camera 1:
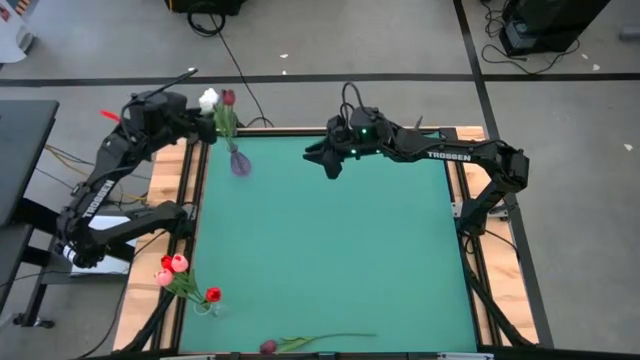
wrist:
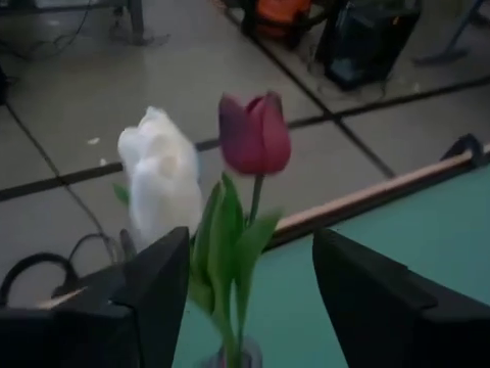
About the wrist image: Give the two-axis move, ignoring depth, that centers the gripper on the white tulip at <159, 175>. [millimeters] Left: 36 millimeters / up: 15 millimeters
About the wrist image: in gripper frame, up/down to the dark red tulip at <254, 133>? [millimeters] Up: 24 millimeters
